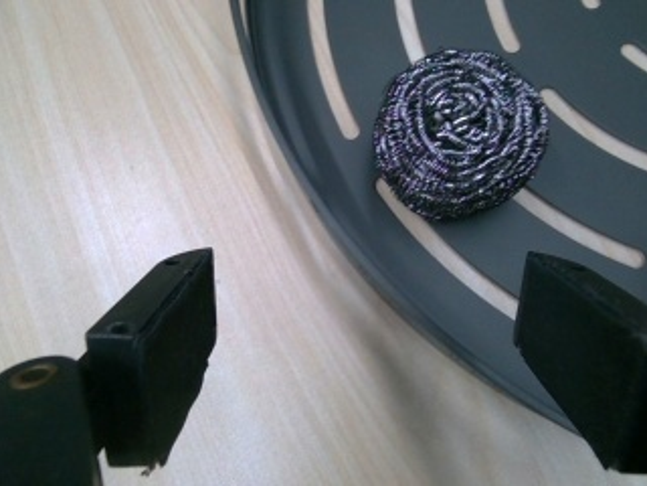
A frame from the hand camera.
The distance from the camera to the rack located at (625, 132) is 0.181 metres.
The distance from the camera to the scourer located at (461, 132) is 0.144 metres.
The distance from the camera to the spot at pixel (255, 217) is 0.187 metres.
The distance from the camera to the spot at pixel (189, 67) is 0.203 metres.
The distance from the camera to the spot at pixel (273, 369) is 0.175 metres.
The distance from the camera to the spot at pixel (324, 39) is 0.199 metres.
